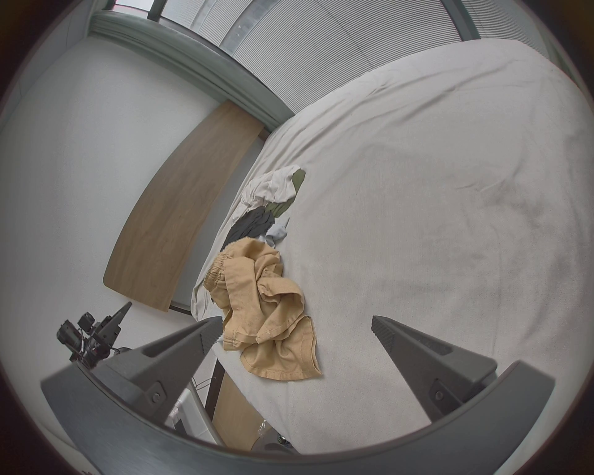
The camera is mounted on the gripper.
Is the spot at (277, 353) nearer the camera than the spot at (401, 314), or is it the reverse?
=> The spot at (401, 314).
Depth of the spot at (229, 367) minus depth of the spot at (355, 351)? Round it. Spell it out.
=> Fifteen centimetres.
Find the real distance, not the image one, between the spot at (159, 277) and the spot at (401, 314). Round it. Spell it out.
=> Ninety-nine centimetres.
